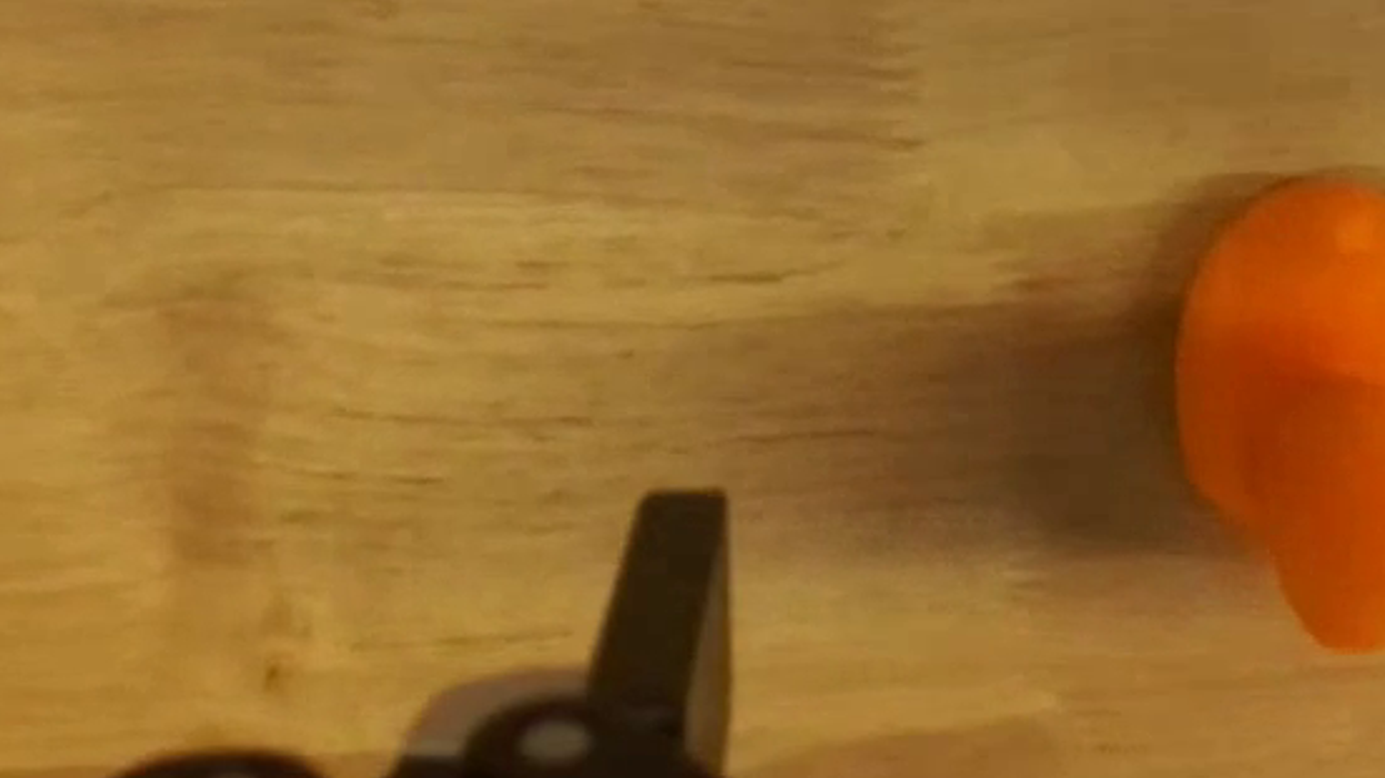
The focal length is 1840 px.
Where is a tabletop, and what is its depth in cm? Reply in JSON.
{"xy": [16, 28], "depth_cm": 24.8}
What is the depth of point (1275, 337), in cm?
22.5
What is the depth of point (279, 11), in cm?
24.5
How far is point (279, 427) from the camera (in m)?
0.27
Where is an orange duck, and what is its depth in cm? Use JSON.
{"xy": [1326, 392], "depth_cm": 21.8}
